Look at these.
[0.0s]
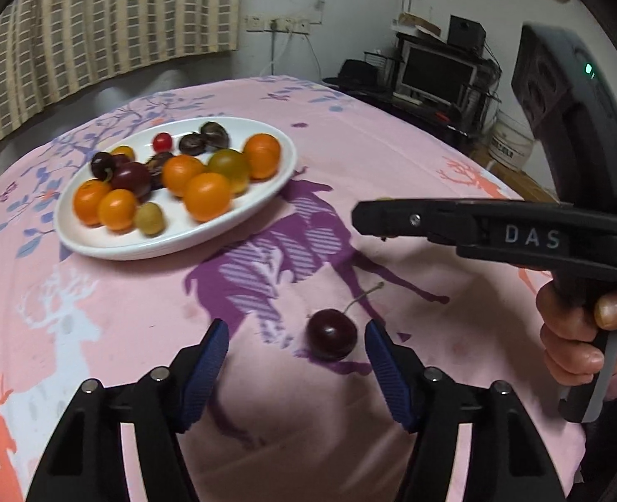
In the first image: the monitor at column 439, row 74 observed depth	1032 millimeters.
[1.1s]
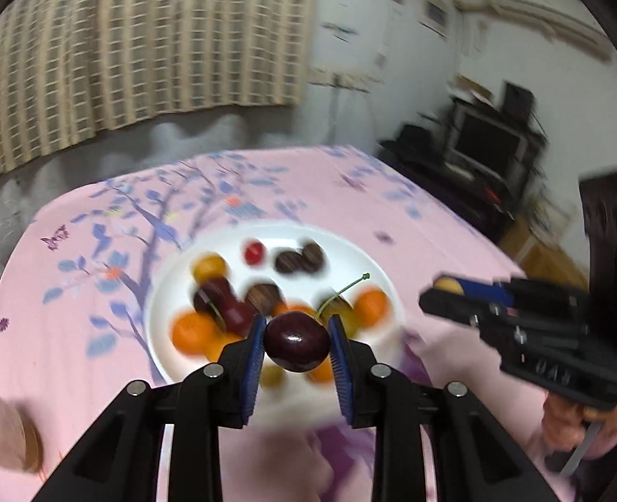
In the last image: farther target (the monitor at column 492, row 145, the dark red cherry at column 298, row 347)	The monitor.
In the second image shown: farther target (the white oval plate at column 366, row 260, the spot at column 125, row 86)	The spot at column 125, row 86.
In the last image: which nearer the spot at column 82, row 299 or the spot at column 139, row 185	The spot at column 82, row 299.
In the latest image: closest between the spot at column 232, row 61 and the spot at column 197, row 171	The spot at column 197, row 171.
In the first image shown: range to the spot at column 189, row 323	143 millimeters.
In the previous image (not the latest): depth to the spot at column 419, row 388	71 millimeters.
